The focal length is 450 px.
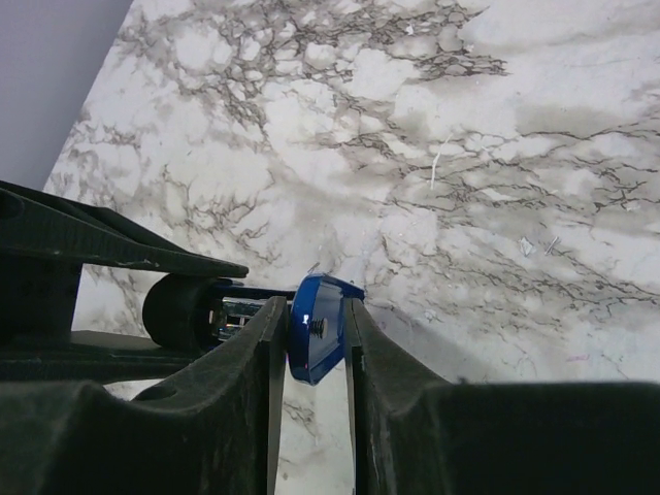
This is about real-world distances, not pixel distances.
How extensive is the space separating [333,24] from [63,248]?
324 mm

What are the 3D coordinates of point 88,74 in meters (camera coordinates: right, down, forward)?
(-0.346, -0.247, 0.639)

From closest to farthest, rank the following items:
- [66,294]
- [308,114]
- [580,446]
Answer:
1. [580,446]
2. [66,294]
3. [308,114]

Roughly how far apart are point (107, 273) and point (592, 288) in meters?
0.449

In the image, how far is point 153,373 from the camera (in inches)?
6.07

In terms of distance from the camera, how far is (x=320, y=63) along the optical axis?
38.3cm

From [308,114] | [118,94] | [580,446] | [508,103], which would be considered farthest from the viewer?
[118,94]

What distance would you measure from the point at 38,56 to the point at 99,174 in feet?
0.678

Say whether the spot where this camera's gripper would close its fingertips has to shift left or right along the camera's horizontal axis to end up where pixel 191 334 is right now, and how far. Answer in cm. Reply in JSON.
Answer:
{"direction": "left", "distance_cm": 4.4}

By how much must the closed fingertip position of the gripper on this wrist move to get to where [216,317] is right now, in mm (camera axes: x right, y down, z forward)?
(-36, 5, 7)

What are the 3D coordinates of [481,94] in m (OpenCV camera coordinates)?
(0.100, -0.101, 0.294)

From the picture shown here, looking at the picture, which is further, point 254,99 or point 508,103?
point 254,99

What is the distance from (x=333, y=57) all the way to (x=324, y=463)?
31.3 centimetres

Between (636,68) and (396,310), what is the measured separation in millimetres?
196

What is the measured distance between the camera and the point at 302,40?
40.3cm

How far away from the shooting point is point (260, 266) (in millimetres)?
362

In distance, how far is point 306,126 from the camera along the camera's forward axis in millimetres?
373

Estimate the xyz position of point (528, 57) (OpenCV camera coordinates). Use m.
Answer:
(0.127, -0.121, 0.283)

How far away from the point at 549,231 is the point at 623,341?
6.8 cm

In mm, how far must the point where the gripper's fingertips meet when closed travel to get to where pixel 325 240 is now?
186

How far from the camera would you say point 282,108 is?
39.5 cm

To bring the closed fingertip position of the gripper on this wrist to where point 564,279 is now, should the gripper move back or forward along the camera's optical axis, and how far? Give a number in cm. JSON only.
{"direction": "forward", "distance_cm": 9.1}

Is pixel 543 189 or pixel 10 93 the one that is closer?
pixel 543 189

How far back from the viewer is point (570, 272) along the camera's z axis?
0.784ft

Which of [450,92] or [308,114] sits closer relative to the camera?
[450,92]

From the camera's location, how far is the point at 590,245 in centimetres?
23.7

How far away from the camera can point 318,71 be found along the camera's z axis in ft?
1.253
